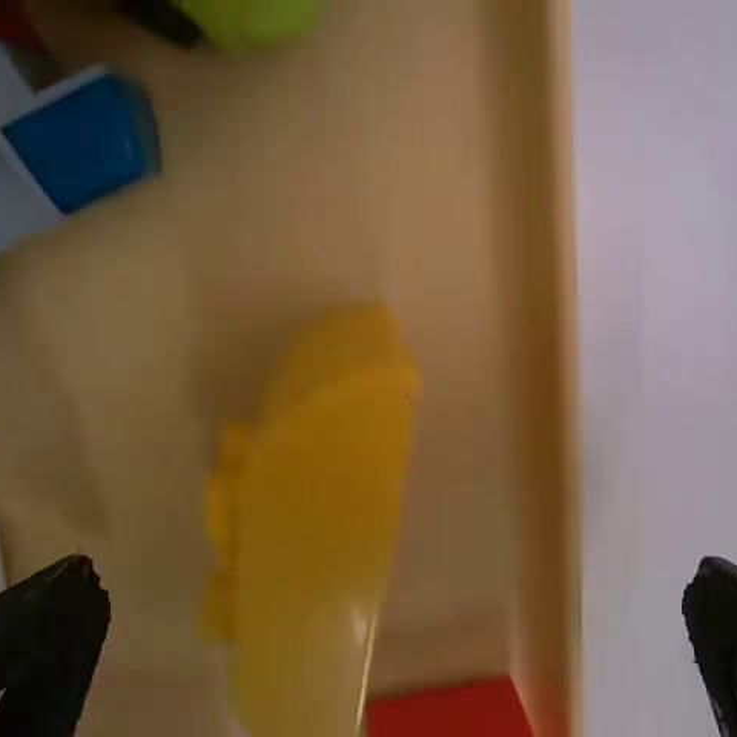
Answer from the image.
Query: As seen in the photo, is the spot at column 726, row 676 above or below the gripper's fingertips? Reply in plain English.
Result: The spot at column 726, row 676 appears below the gripper's fingertips in the photo.
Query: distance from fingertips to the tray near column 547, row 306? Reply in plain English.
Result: Distance from the fingertips to the tray near column 547, row 306: 53 mm.
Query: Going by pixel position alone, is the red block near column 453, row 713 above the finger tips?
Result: No.
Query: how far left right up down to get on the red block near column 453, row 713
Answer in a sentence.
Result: The sideways and vertical offset from the gripper's axis to the red block near column 453, row 713 is 13 mm right and 43 mm down.
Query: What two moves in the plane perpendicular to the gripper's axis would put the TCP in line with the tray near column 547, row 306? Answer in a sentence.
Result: The sideways and vertical offset from the gripper's axis to the tray near column 547, row 306 is 26 mm right and 39 mm up.
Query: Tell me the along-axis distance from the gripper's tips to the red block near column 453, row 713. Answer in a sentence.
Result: In the pointing direction, the distance still to close between the jaws and the red block near column 453, row 713 is 8 mm.
